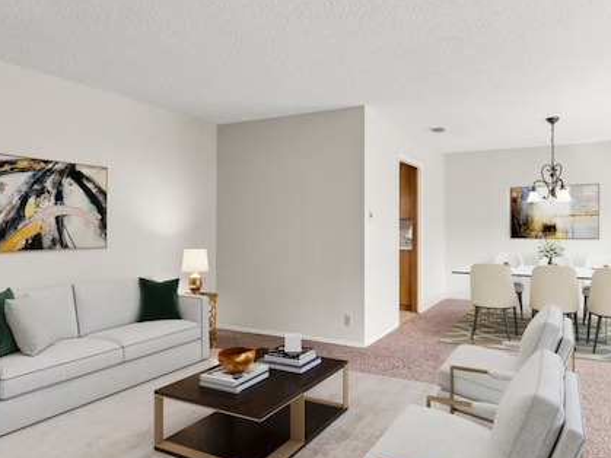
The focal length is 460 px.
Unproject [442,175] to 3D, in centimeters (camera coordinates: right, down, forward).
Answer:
(252, -98, 823)

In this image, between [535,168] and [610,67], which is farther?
[535,168]

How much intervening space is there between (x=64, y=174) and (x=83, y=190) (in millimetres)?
235

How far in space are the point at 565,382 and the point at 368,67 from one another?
2.93m

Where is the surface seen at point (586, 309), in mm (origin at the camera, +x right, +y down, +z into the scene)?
(3354, 962, 5253)

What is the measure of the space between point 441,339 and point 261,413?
3.45m

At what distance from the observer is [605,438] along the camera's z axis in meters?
2.80

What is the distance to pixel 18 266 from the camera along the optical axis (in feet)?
13.3

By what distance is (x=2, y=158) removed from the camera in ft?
12.8

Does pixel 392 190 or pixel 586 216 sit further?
pixel 586 216

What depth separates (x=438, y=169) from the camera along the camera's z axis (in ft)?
26.0

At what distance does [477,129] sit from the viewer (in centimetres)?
619

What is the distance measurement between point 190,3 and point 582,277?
16.3 feet

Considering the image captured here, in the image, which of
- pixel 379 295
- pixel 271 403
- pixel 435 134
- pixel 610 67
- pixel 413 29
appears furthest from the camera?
pixel 435 134

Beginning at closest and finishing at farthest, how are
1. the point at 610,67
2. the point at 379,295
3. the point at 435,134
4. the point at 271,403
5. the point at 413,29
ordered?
the point at 271,403
the point at 413,29
the point at 610,67
the point at 379,295
the point at 435,134

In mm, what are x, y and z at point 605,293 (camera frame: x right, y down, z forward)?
(3194, 688, 4674)

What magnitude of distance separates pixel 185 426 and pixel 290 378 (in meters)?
0.77

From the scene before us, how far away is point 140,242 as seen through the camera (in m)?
5.12

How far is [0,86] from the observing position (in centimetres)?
390

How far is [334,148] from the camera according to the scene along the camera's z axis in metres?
5.25

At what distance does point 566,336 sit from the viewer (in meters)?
2.54

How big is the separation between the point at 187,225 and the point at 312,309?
1.85 metres

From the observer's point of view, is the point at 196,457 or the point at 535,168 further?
the point at 535,168
